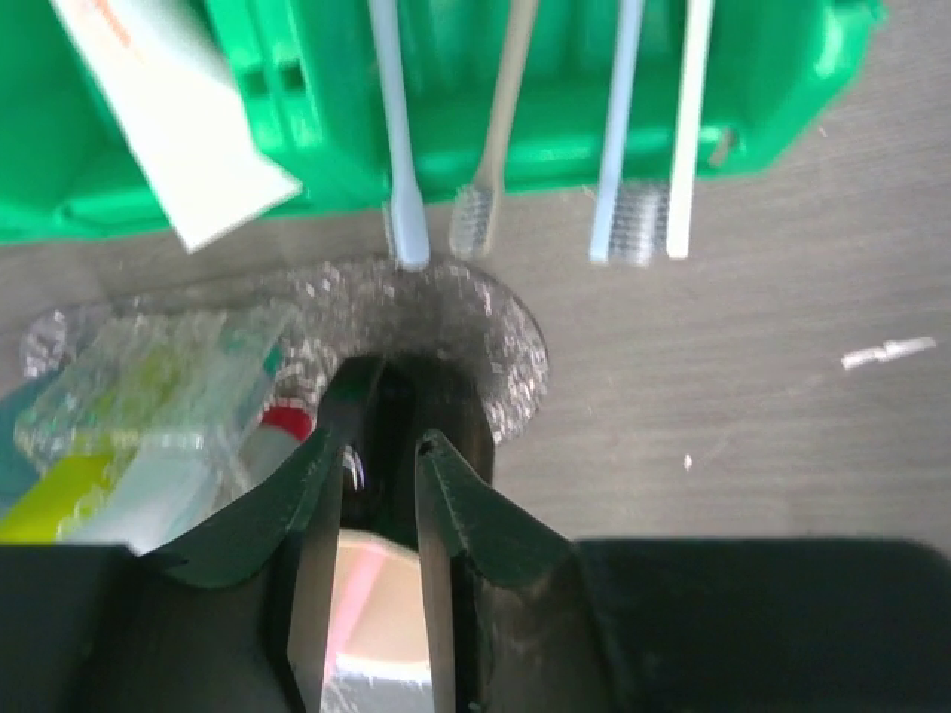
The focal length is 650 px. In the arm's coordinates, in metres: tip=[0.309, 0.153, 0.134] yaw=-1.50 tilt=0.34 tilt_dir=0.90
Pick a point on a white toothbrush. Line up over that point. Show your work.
White toothbrush: pixel (406, 208)
Going straight down, the gripper lands at: (460, 219)
Gap right in the picture ≈ -0.008 m
Gap up in the picture ≈ 0.028 m
Picture right, in the arm's axes = (cos(yaw), sin(yaw)) = (cos(-1.50), sin(-1.50)) = (0.071, -0.997)
Picture up, in the arm's axes = (-sin(yaw), cos(yaw)) = (0.997, 0.071)
Move = gap right · picture right + gap up · picture up = -0.008 · (0.071, -0.997) + 0.028 · (0.997, 0.071) = (0.027, 0.010) m
Target = tip + move = (0.309, 0.153) + (0.027, 0.010) = (0.336, 0.163) m
Length of the move = √(0.027² + 0.010²) = 0.029 m
Lined up before moving (within 0.02 m)? 0.029 ≥ 0.02, so no
